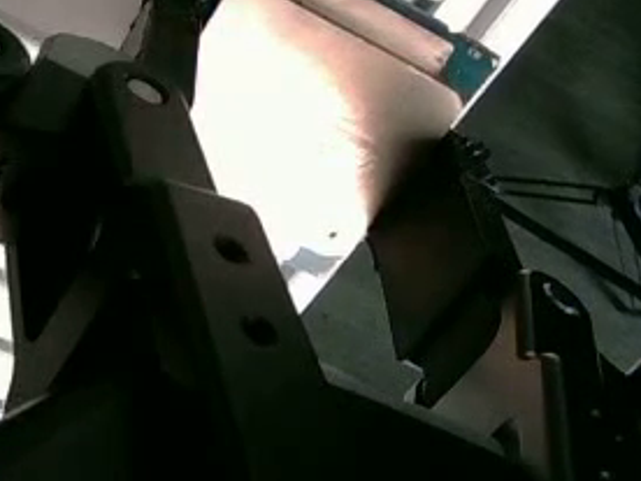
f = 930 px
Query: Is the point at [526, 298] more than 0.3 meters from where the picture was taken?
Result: No.
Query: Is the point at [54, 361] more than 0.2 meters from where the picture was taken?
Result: No.
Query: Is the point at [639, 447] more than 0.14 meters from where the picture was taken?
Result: No.
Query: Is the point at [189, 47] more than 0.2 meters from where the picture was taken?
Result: No.
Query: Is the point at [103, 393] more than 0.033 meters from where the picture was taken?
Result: Yes.
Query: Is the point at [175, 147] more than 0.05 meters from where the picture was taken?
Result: Yes.
